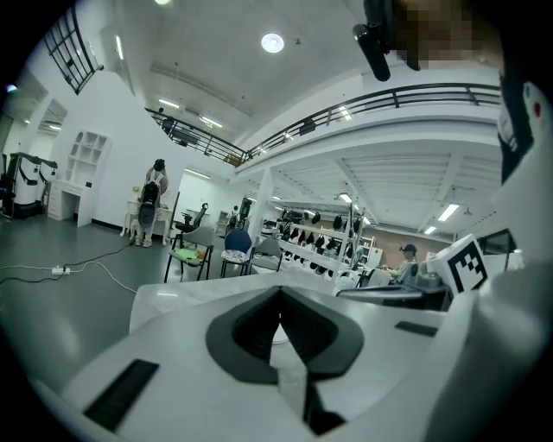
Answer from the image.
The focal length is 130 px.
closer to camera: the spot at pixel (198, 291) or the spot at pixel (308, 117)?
The spot at pixel (198, 291).
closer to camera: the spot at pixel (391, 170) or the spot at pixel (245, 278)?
The spot at pixel (245, 278).
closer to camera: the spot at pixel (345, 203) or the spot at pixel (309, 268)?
The spot at pixel (345, 203).
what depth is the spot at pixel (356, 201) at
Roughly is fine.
1.5 meters.
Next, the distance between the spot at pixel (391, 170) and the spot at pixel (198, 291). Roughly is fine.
3.1 meters.
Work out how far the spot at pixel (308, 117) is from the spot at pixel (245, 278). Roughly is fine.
3.4 meters.
